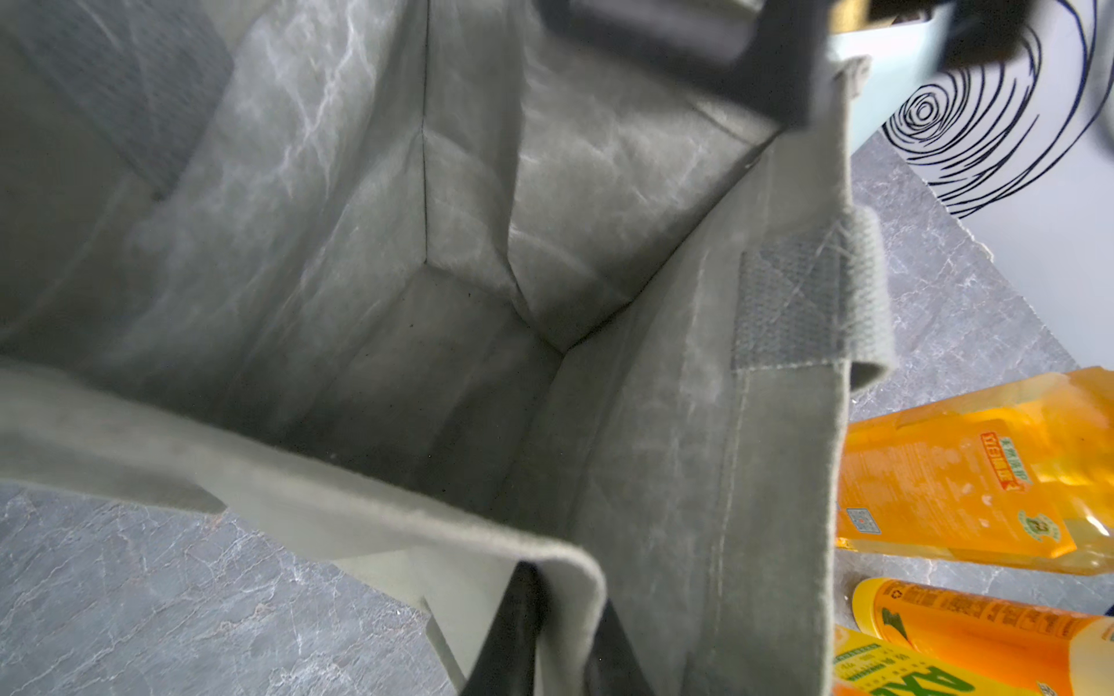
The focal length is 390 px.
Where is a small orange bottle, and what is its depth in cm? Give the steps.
Pixel: (976, 477)
Endpoints: (975, 392), (975, 561)
Size in pixels = 561 − 392 = 169 px
Real size ≈ 9.4 cm
Distance = focal length × real size ÷ size in pixels = 390 × 9.4 ÷ 169 = 21.7 cm
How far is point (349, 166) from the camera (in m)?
0.172
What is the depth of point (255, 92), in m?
0.118
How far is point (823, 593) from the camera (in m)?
0.074
